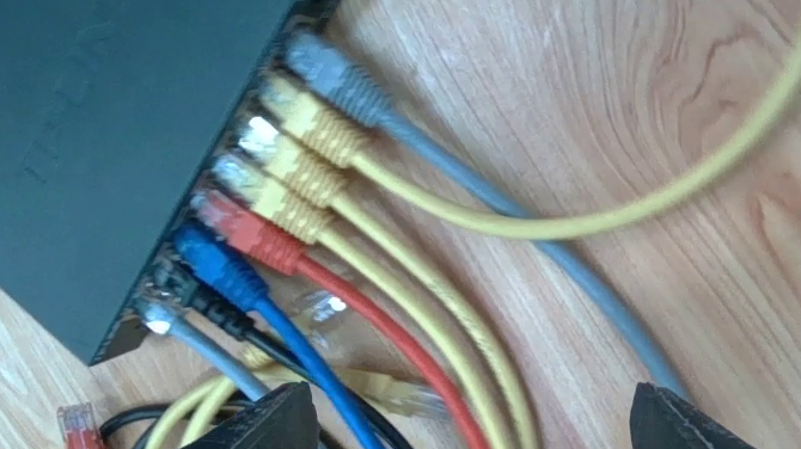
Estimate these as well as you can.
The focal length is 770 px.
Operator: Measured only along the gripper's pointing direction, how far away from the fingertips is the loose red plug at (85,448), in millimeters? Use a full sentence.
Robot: Along where the gripper points, the separation between its tips and the loose red plug at (85,448) is 68 mm.
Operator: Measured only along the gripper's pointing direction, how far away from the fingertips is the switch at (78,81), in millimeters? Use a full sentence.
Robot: Along where the gripper points, the separation between its tips and the switch at (78,81) is 124 mm.
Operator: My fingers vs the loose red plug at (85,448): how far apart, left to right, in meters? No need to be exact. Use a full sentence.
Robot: Seen from the wrist camera, the loose red plug at (85,448) is offset from the fingertips by 0.15 m left.
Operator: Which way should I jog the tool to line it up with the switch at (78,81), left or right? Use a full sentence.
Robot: Measured against the claw, the switch at (78,81) lies left.
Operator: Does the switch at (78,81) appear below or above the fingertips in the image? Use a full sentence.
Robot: The switch at (78,81) appears above the fingertips in the image.
